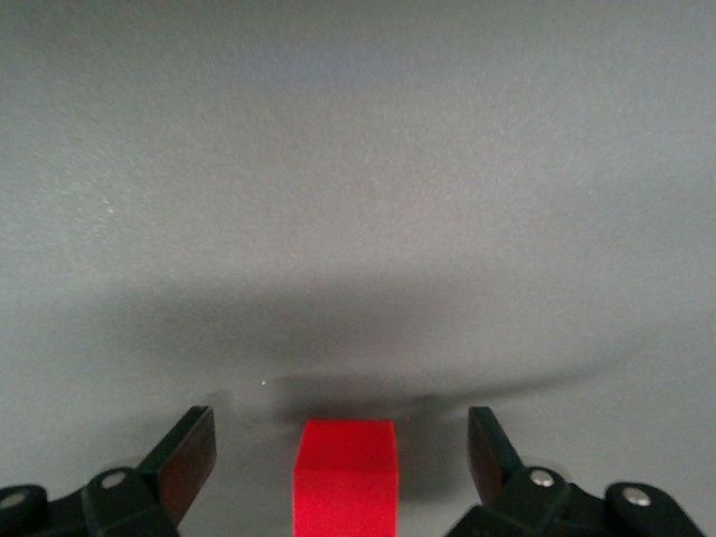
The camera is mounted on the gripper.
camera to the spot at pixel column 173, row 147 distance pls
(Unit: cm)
16 centimetres
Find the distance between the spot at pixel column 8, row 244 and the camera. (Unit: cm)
16 centimetres
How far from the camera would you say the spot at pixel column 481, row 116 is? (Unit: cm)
15 centimetres
